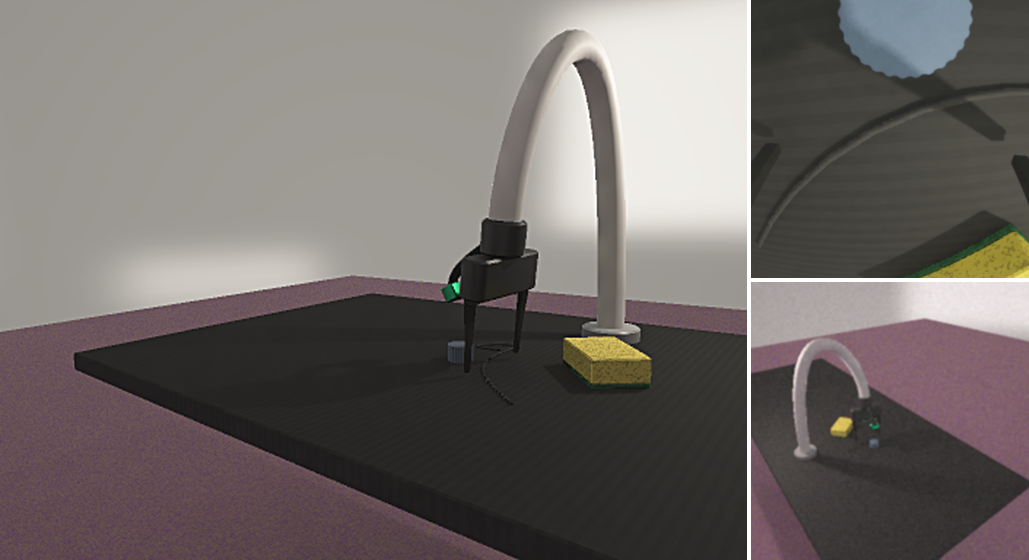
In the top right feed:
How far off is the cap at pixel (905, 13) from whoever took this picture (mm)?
55
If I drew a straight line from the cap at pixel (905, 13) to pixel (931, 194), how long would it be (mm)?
93
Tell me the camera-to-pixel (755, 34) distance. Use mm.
79
